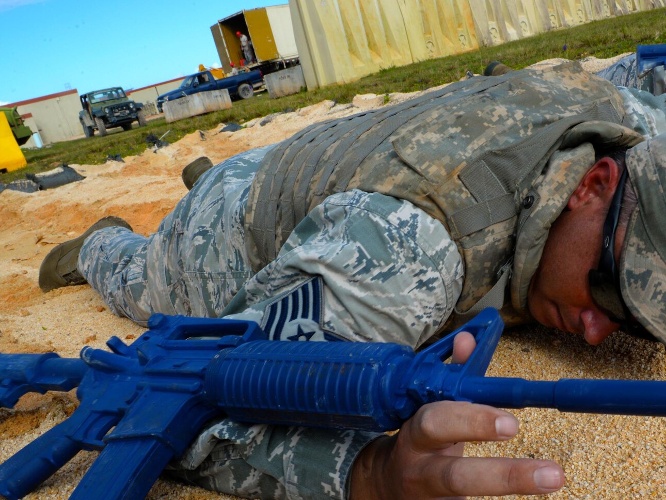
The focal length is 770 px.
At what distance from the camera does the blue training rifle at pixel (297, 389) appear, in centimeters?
68
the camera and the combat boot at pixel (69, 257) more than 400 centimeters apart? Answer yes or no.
no
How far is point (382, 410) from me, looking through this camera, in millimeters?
646
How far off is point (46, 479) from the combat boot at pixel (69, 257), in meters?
0.85
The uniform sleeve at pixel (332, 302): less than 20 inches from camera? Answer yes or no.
no
